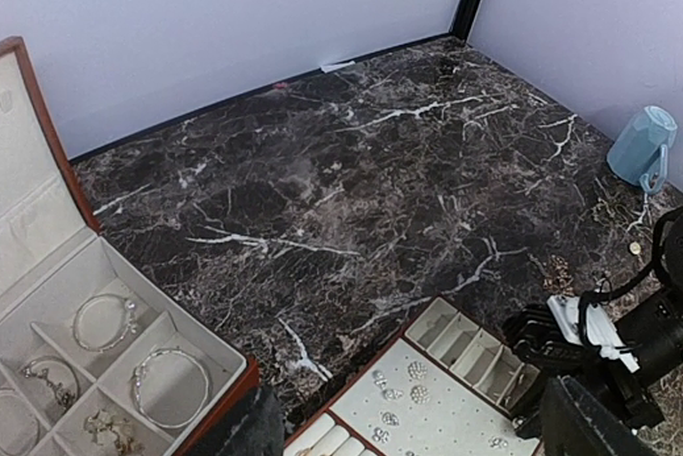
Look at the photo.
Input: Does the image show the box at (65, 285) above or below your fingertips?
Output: Above.
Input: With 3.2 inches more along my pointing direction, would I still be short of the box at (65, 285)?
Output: Yes.
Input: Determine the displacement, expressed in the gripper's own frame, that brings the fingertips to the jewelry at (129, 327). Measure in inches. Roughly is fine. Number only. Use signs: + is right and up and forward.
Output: (-9, -6, 7)
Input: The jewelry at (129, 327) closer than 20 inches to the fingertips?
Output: Yes.
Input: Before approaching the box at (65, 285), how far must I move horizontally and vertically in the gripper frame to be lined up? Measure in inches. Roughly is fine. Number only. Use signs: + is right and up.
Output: (-11, -5)
